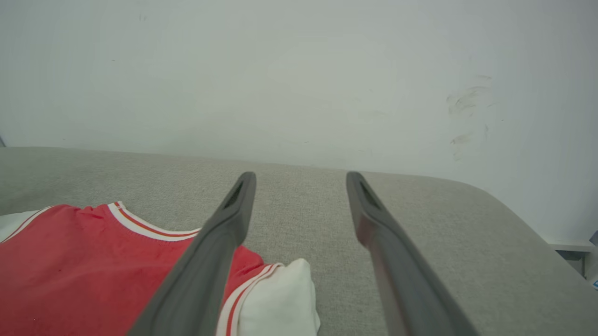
Between point (258, 226) and point (312, 124), the one lying at greater depth is point (312, 124).
By my estimate, point (194, 293) is 61 mm from the camera.
As for point (530, 304) and point (487, 235), the farther away is point (487, 235).
The actual distance between point (312, 124) and point (487, 235) is close to 393 mm.
The estimated depth of point (202, 305) from the camera is 61 mm.
Going straight from point (202, 305) to point (530, 304) covers 295 mm.
The distance of point (258, 226) from point (194, 293) is about 207 mm.
The camera is separated from point (415, 136) by 542 mm.
